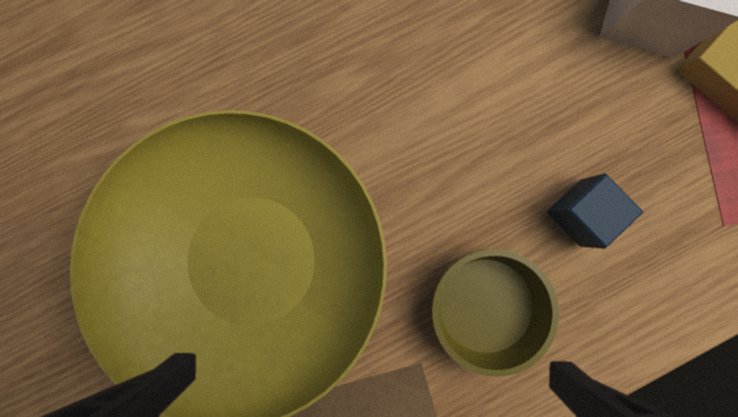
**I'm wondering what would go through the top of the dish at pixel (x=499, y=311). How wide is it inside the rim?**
~6.3 cm

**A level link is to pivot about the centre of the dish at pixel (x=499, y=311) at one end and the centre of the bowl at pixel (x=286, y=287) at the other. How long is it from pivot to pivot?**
~14.5 cm

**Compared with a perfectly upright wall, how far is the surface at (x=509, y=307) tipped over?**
~90°

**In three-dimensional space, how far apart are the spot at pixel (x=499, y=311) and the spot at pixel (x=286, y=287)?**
~12.9 cm

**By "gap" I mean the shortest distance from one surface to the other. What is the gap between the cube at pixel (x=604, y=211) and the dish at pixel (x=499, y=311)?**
~3.3 cm

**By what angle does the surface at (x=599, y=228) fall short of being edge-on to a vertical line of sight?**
~90°

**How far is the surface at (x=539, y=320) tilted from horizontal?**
~75°

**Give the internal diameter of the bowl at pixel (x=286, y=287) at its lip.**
~16.2 cm

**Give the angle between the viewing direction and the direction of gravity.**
~3°

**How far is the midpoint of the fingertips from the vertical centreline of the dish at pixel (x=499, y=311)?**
~6.8 cm

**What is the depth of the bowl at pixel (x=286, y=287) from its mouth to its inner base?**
~3.9 cm

